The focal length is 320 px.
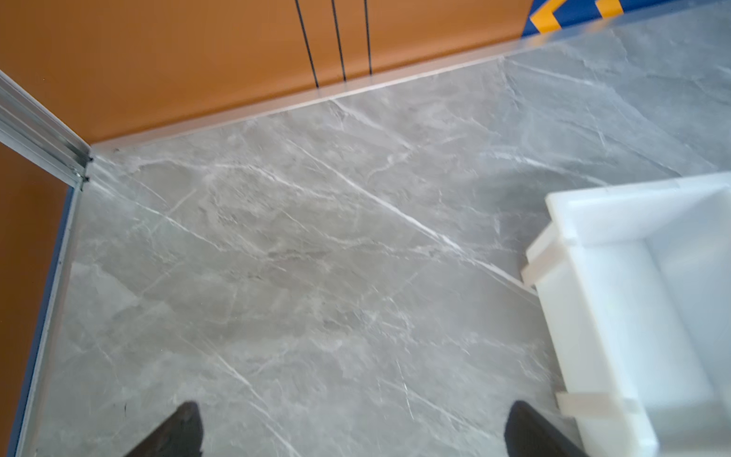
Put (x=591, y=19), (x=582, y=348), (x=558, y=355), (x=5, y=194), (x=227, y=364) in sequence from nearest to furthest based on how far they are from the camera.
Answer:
(x=582, y=348) → (x=558, y=355) → (x=227, y=364) → (x=5, y=194) → (x=591, y=19)

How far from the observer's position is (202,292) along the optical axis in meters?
0.298

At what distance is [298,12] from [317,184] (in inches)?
7.10

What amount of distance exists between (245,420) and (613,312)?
0.304 meters

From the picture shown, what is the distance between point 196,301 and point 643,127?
0.466 meters

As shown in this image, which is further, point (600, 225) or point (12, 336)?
point (12, 336)

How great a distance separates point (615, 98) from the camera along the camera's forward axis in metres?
0.343

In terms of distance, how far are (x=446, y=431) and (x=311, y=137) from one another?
0.983ft

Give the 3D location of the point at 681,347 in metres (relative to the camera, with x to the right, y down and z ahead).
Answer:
(0.236, 0.083, 0.237)

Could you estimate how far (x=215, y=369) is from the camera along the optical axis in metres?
0.266

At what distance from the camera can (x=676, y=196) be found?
21.7 cm

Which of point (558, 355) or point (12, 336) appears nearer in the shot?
point (558, 355)

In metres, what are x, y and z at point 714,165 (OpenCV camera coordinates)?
(0.321, -0.054, 0.299)

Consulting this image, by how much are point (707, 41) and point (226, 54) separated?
53.9cm

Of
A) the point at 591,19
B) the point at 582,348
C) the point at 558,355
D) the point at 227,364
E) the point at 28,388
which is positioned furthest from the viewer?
the point at 591,19

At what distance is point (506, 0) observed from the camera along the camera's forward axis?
1.272 feet

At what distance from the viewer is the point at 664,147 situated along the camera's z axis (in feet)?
1.025

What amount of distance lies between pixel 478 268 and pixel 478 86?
209 millimetres

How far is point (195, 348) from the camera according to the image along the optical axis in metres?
0.276

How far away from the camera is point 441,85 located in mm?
378

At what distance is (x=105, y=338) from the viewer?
11.34 inches

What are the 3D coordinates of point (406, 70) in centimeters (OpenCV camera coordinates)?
(5.0, -18.0, 39.4)

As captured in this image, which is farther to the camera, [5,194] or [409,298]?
[5,194]
